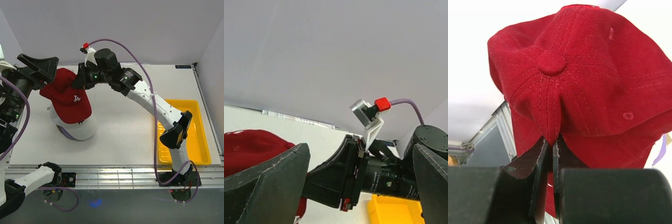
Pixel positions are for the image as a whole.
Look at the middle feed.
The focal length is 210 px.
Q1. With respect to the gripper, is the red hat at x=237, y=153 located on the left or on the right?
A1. The answer is left.

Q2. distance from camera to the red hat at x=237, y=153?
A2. Maybe 273 millimeters.

